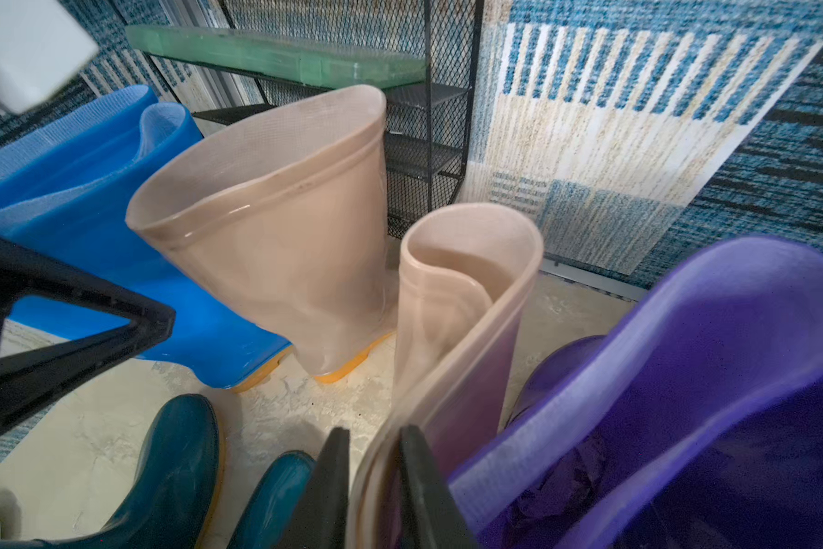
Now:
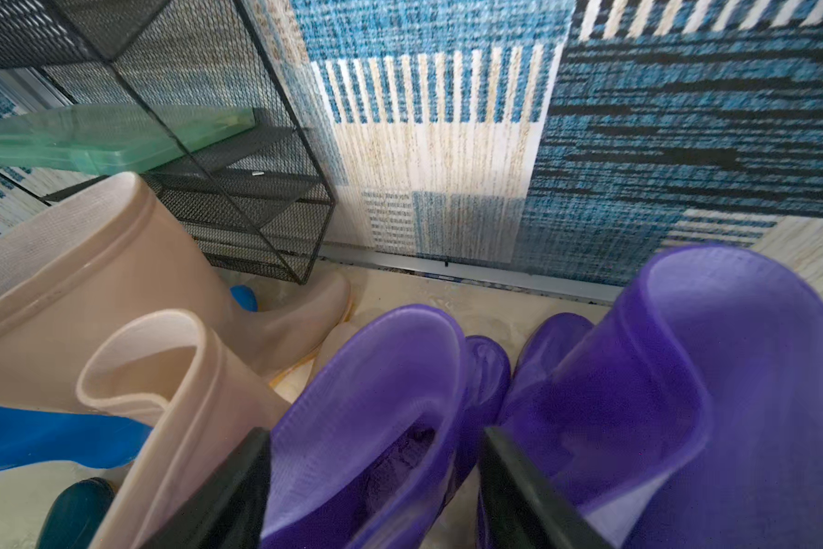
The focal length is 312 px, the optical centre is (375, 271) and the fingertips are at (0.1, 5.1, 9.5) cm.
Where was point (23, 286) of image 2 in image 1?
[290, 168]
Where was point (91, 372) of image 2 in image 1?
[412, 241]
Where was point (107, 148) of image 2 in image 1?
[343, 59]
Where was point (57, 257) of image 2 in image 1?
[326, 146]
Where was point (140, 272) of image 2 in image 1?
[361, 188]
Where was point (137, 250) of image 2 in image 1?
[371, 164]
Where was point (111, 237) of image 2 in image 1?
[364, 141]
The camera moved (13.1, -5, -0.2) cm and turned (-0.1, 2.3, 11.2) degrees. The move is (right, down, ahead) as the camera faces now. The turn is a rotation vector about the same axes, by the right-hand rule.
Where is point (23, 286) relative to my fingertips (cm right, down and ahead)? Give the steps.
Same point in image 1: (290, 168)
Lens distortion: small
With the camera's turn undone = (290, 168) rotated by (0.1, -2.3, -11.2) degrees = (258, 186)
Disparity in x = 258 − 23 = 235 px
Pixels from centre = 258 − 375 = -117 px
Depth = (focal length × move right − pixels from centre × move ahead) / disparity = (312 × 13.1 − (-117) × (-0.2)) / 235 = (4087.2 − 23.4) / 235 = 4063.8 / 235 = 17.3 cm
Right of the camera = (x − centre x) × depth / focal length = (23 − 375) × 17.3 / 312 = -19.5 cm
Down from the camera = (y − centre y) × depth / focal length = (286 − 271) × 17.3 / 312 = 0.8 cm
From the fingertips = (right, down, depth) − fingertips = (-19.5, 0.8, 17.3) − (0.1, 5.1, 9.5) = (-19.6, -4.3, 7.8) cm
Between the fingers? no
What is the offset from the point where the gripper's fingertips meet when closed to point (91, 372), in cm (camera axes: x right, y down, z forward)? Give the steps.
Same point in image 1: (412, 241)
Lens distortion: small
With the camera's turn undone = (412, 241) rotated by (0.1, -2.3, -11.2) degrees = (393, 235)
Disparity in x = 393 − 91 = 302 px
Pixels from centre = 393 − 375 = 18 px
Depth = (focal length × move right − pixels from centre × move ahead) / disparity = (312 × 13.1 − 18 × (-0.2)) / 302 = (4087.2 − (-3.6)) / 302 = 4090.8 / 302 = 13.5 cm
Right of the camera ≈ -12.3 cm
Down from the camera ≈ 4.1 cm
From the fingertips = (right, down, depth) − fingertips = (-12.3, 4.1, 13.5) − (0.1, 5.1, 9.5) = (-12.4, -1.0, 4.0) cm
Between the fingers? no
